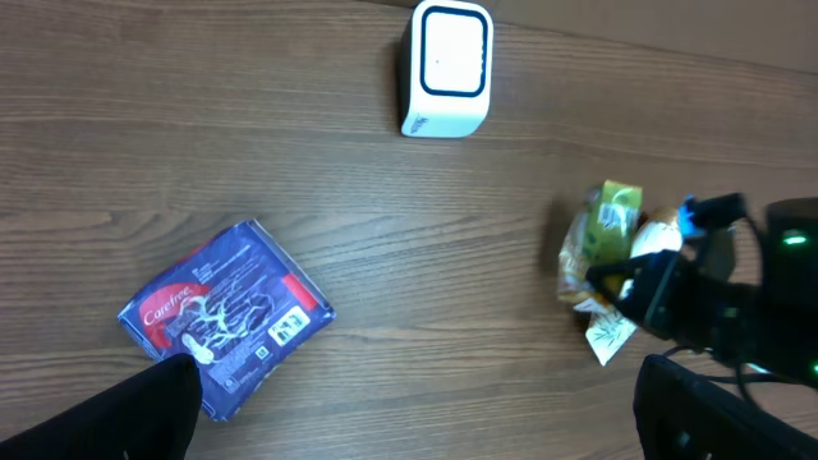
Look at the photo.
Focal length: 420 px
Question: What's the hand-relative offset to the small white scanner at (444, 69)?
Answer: Right 3.3 centimetres, up 3.4 centimetres, forward 38.1 centimetres.

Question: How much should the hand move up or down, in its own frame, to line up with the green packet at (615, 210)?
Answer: Down 9.5 centimetres.

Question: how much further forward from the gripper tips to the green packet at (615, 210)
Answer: 32.0 centimetres.

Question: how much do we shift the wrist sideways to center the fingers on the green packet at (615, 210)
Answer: Right 20.9 centimetres.

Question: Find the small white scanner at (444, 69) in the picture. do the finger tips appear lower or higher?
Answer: Lower.

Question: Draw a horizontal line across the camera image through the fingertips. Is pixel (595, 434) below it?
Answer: Yes.

